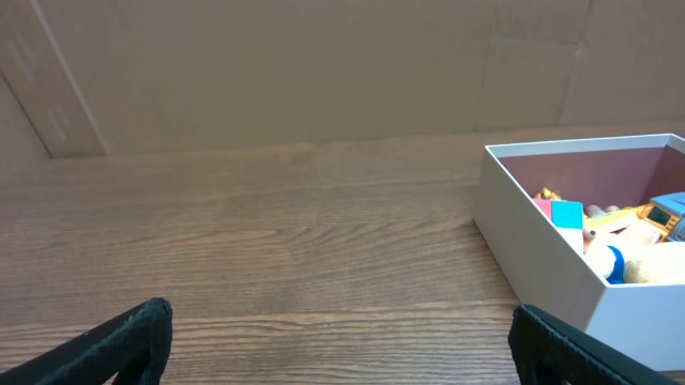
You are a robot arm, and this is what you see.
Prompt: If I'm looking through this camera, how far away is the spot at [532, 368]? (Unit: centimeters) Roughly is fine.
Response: Depth: 9 centimeters.

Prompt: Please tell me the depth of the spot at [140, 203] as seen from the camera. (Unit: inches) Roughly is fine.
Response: Close to 19 inches.

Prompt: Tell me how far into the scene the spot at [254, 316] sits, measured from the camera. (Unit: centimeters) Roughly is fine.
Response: 30 centimeters from the camera.

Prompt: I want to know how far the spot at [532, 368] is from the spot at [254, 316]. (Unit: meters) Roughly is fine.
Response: They're about 0.26 meters apart.

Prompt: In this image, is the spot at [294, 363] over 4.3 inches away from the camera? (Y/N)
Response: Y.

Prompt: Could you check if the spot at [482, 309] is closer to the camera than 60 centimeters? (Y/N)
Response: Y.

